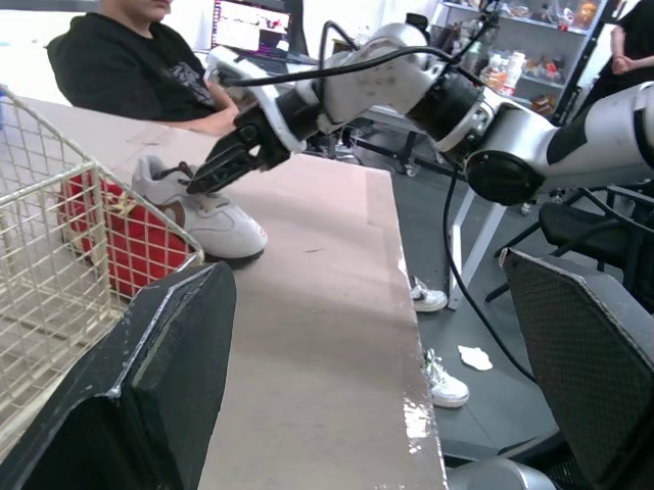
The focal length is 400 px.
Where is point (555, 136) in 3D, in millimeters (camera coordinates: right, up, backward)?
(190, 92, -335)

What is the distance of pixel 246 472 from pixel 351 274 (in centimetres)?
22.7

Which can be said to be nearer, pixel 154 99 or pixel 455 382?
pixel 154 99

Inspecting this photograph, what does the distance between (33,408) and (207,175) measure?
0.713ft

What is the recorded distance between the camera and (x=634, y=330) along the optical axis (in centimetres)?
6.2

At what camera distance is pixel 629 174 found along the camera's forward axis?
303mm

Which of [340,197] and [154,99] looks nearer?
[340,197]

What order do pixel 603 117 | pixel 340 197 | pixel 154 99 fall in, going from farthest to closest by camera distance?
1. pixel 154 99
2. pixel 340 197
3. pixel 603 117

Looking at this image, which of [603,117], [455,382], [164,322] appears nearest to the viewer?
[164,322]

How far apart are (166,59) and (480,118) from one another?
2.733ft

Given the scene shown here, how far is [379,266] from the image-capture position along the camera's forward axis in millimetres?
442

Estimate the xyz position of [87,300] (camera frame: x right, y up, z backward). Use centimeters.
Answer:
(-18.7, -4.3, -30.8)

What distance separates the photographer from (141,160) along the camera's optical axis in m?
0.40

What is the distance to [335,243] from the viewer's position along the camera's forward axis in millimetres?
468

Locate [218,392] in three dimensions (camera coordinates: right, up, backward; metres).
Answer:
(-0.023, -0.031, -0.084)

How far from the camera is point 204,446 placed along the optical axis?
0.07 m

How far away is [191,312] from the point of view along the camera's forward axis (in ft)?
0.23

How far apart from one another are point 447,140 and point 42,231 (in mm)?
382

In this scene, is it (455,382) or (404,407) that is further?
(455,382)

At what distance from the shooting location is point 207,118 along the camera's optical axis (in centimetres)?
95.1

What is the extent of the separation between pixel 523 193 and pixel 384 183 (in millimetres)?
322

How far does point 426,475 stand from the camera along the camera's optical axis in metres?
0.25

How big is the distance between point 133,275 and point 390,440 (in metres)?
0.23
